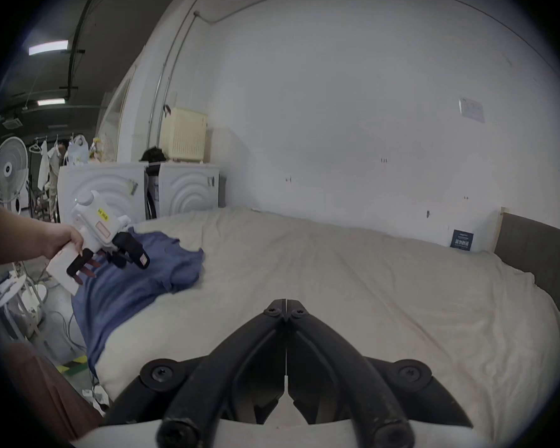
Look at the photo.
From the lens, the spot at pixel (188, 96) is about 166.2 centimetres away.
Relative to the camera, the spot at pixel (277, 135) sits at a depth of 125.8 centimetres.
Behind the spot at pixel (139, 287), at a greater camera distance, sits the spot at pixel (414, 228), by 61.6 centimetres.
Between the spot at pixel (407, 137) and the spot at pixel (196, 336), the nearer to the camera turns out to be the spot at pixel (196, 336).
The 3D distance between the spot at pixel (139, 287) and the spot at pixel (414, 228) comes to 131.2 centimetres.
The range from the camera to the spot at pixel (139, 249) is 36.2 centimetres.
Measured in 3D, the distance from the spot at pixel (139, 249) to the spot at pixel (407, 137) is 138.1 centimetres.
